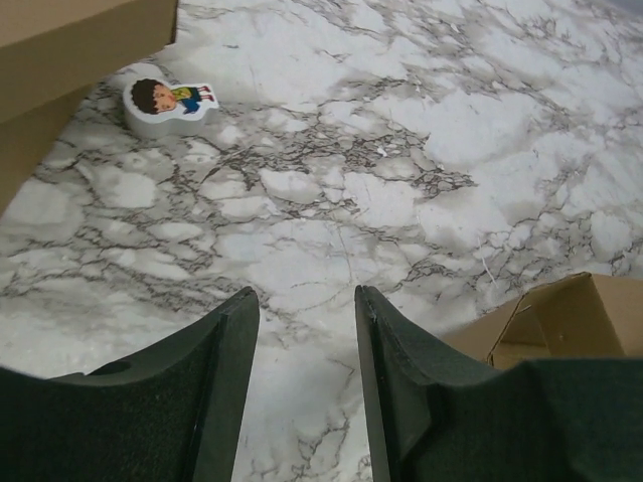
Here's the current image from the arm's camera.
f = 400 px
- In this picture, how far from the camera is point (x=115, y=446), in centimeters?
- approx. 5.2 centimeters
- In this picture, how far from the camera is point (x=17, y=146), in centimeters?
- approx. 17.0 centimeters
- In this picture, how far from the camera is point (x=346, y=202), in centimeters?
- approx. 26.3 centimeters
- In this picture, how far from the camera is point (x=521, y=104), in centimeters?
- approx. 40.1 centimeters
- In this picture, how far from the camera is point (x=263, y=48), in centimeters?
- approx. 28.2 centimeters
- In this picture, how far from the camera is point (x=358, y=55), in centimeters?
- approx. 32.3 centimeters
